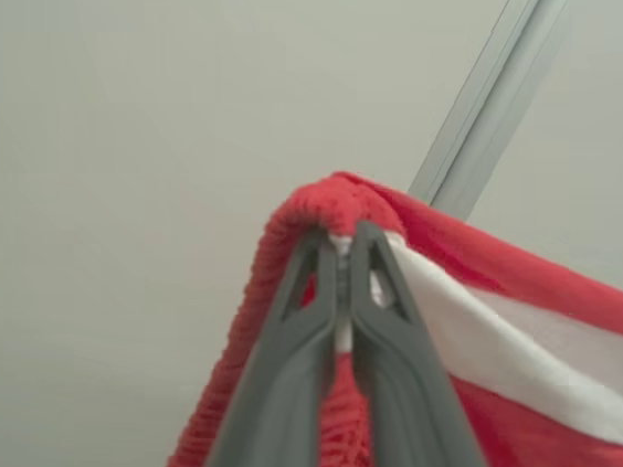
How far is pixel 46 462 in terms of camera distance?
43.8 cm

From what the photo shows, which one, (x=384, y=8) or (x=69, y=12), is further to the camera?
(x=384, y=8)

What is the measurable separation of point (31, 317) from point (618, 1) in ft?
1.88

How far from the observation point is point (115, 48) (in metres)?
0.37

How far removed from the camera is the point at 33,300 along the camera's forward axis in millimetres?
404

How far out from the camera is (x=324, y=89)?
423 millimetres

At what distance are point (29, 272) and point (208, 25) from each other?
0.22 metres

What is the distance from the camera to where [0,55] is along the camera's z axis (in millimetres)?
357

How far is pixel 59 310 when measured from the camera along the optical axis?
41.1cm

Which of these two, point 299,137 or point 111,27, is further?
point 299,137

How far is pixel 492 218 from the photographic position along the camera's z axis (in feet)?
1.65

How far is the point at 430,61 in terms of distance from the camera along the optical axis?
1.449 ft

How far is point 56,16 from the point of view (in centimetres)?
35.9

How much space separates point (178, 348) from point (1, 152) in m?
0.19

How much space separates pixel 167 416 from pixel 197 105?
25.2cm

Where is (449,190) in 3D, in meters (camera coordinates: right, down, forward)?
(0.126, -0.040, 0.482)

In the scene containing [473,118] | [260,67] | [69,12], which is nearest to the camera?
[69,12]

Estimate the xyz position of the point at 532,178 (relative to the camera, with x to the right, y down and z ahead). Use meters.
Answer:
(0.215, -0.054, 0.504)

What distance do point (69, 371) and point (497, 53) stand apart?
436mm

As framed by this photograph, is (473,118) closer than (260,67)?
No

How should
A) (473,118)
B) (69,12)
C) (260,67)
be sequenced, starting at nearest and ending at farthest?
(69,12) < (260,67) < (473,118)

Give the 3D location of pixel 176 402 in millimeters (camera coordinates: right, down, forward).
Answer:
(-108, 136, 456)
